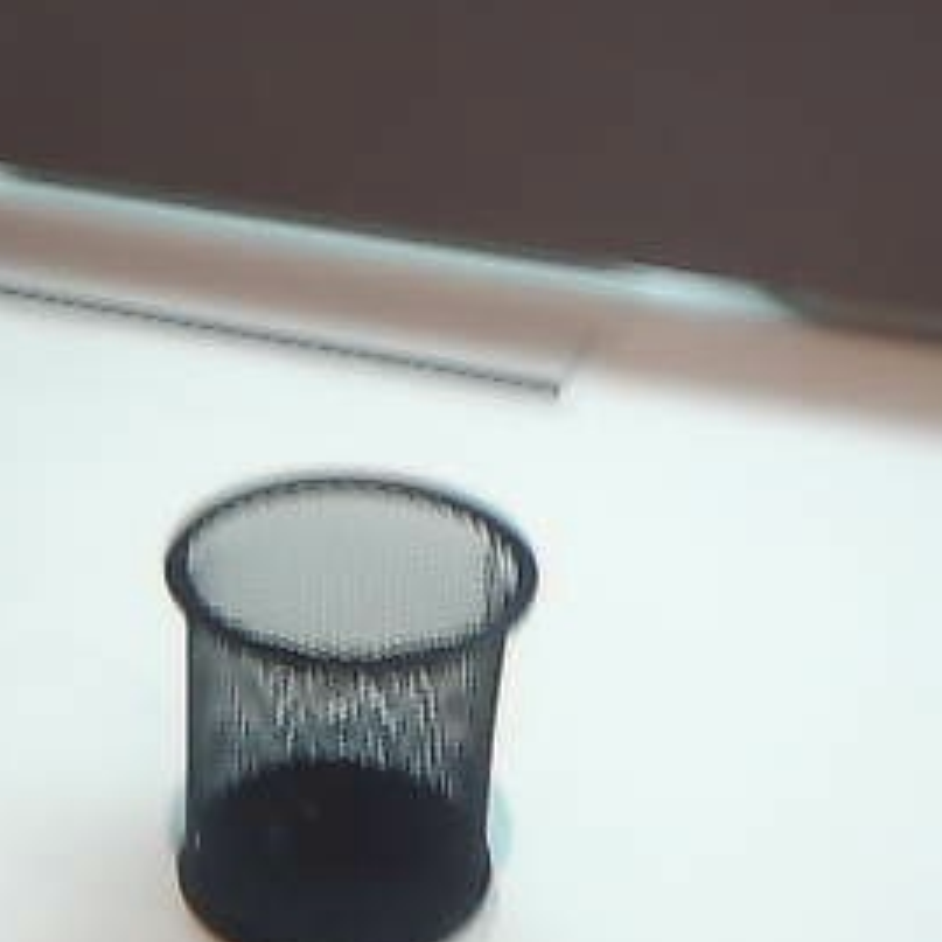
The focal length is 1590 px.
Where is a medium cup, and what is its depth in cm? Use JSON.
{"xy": [351, 604], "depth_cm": 41.1}
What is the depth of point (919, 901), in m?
0.428
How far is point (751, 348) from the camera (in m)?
0.780
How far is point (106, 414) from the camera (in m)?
0.669
